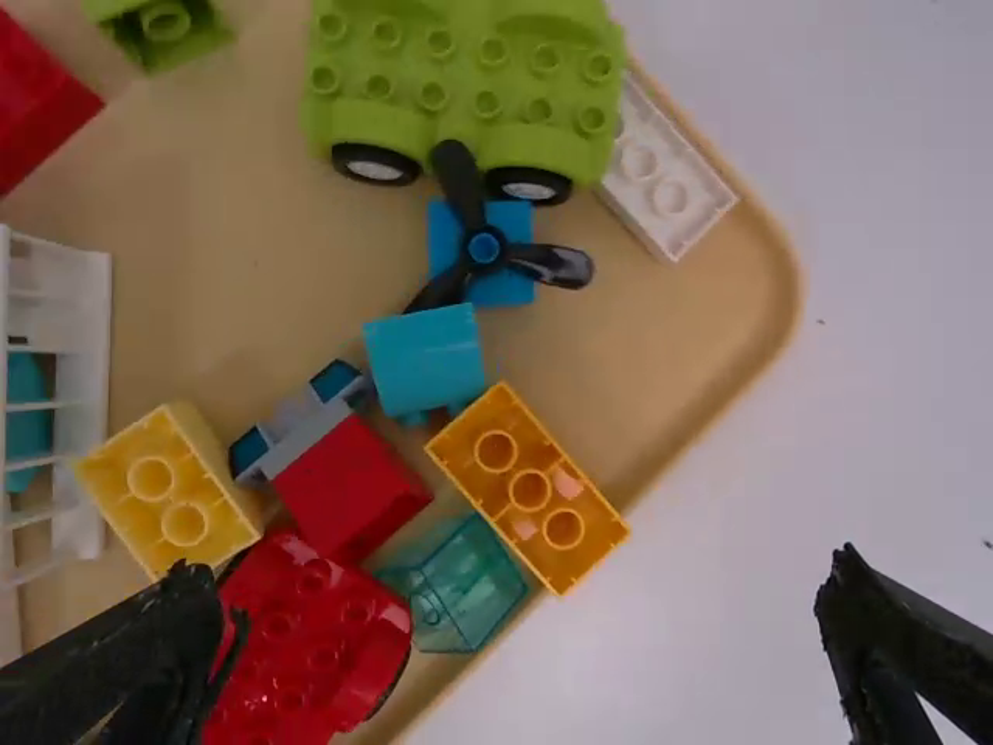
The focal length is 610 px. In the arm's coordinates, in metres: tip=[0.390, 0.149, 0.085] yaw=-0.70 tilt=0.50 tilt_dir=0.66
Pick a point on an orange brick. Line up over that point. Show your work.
Orange brick: pixel (529, 486)
Going straight down, the gripper lands at: (477, 501)
Offset right in the image ≈ 0.016 m
Offset up in the image ≈ 0.004 m
Image right, in the arm's axes = (cos(yaw), sin(yaw)) = (cos(-0.70), sin(-0.70)) = (0.765, -0.644)
Image up, in the arm's axes = (-sin(yaw), cos(yaw)) = (0.644, 0.765)
Move = offset right × image right + offset up × image up = 0.016 × (0.765, -0.644) + 0.004 × (0.644, 0.765) = (0.015, -0.007) m
Target = tip + move = (0.390, 0.149) + (0.015, -0.007) = (0.405, 0.142) m
Length of the move = √(0.015² + (-0.007)²) = 0.017 m
Lined up before moving (within 0.02 m)? 0.017 < 0.02, so yes
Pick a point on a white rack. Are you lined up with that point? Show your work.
White rack: pixel (87, 398)
Going straight down, the gripper lands at: (477, 501)
Offset right in the image ≈ -0.121 m
Offset up in the image ≈ 0.032 m
Image right, in the arm's axes = (cos(yaw), sin(yaw)) = (cos(-0.70), sin(-0.70)) = (0.765, -0.644)
Image up, in the arm's axes = (-sin(yaw), cos(yaw)) = (0.644, 0.765)
Move = offset right × image right + offset up × image up = -0.121 × (0.765, -0.644) + 0.032 × (0.644, 0.765) = (-0.072, 0.102) m
Target = tip + move = (0.390, 0.149) + (-0.072, 0.102) = (0.318, 0.251) m
Length of the move = √((-0.072)² + 0.102²) = 0.125 m
Lined up (within 0.02 m)? 0.125 ≥ 0.02, so no
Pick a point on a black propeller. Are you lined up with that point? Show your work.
Black propeller: pixel (483, 247)
Going straight down, the gripper lands at: (477, 501)
Offset right in the image ≈ 0.002 m
Offset up in the image ≈ 0.076 m
Image right, in the arm's axes = (cos(yaw), sin(yaw)) = (cos(-0.70), sin(-0.70)) = (0.765, -0.644)
Image up, in the arm's axes = (-sin(yaw), cos(yaw)) = (0.644, 0.765)
Move = offset right × image right + offset up × image up = 0.002 × (0.765, -0.644) + 0.076 × (0.644, 0.765) = (0.050, 0.057) m
Target = tip + move = (0.390, 0.149) + (0.050, 0.057) = (0.440, 0.206) m
Length of the move = √(0.050² + 0.057²) = 0.076 m
Lined up (within 0.02 m)? 0.076 ≥ 0.02, so no
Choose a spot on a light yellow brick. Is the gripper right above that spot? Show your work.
Light yellow brick: pixel (166, 494)
Going straight down, the gripper lands at: (477, 501)
Offset right in the image ≈ -0.091 m
Offset up in the image ≈ 0.003 m
Image right, in the arm's axes = (cos(yaw), sin(yaw)) = (cos(-0.70), sin(-0.70)) = (0.765, -0.644)
Image up, in the arm's axes = (-sin(yaw), cos(yaw)) = (0.644, 0.765)
Move = offset right × image right + offset up × image up = -0.091 × (0.765, -0.644) + 0.003 × (0.644, 0.765) = (-0.068, 0.061) m
Target = tip + move = (0.390, 0.149) + (-0.068, 0.061) = (0.322, 0.210) m
Length of the move = √((-0.068)² + 0.061²) = 0.091 m
Lined up (within 0.02 m)? 0.091 ≥ 0.02, so no
